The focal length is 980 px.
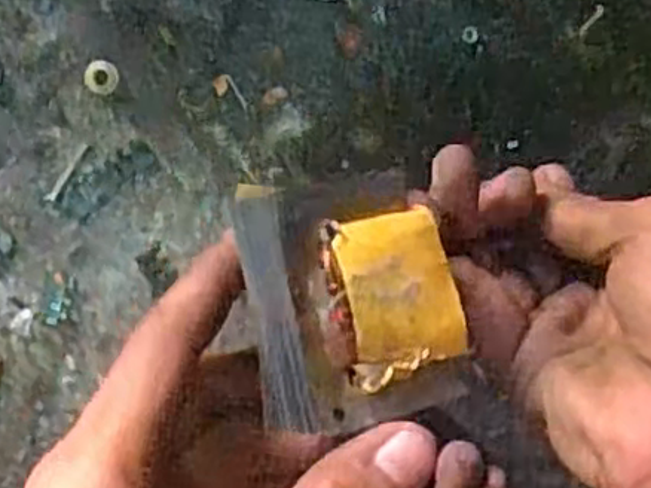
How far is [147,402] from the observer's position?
0.822 feet

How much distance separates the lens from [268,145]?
1.422 ft

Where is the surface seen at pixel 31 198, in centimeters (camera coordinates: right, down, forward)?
(-12.5, -1.9, 41.2)

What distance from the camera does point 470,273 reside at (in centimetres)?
30.3

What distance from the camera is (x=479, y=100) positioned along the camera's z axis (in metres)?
0.452

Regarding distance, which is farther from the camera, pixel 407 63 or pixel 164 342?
pixel 407 63

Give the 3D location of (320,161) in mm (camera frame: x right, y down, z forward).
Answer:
(-2, -37, 436)

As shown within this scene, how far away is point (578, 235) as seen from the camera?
30.9cm

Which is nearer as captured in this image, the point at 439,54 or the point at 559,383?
the point at 559,383

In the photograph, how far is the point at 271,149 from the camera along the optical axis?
43.4cm

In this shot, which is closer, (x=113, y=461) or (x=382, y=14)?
(x=113, y=461)

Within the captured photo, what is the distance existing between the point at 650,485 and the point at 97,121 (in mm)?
270

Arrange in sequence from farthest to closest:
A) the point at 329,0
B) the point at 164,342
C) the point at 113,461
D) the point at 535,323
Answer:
the point at 329,0 > the point at 535,323 > the point at 164,342 > the point at 113,461

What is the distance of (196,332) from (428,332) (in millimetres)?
63

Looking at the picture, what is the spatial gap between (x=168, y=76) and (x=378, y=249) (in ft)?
0.647

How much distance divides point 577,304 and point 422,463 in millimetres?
100

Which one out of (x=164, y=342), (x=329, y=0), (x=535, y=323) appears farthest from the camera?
(x=329, y=0)

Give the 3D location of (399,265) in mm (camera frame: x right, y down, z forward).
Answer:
(20, 6, 268)

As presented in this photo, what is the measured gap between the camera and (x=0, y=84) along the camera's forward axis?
16.15 inches

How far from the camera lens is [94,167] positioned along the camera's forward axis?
0.421 meters

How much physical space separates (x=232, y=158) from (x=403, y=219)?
6.82 inches

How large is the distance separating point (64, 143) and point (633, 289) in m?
0.249

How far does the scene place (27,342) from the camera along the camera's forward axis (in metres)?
0.412
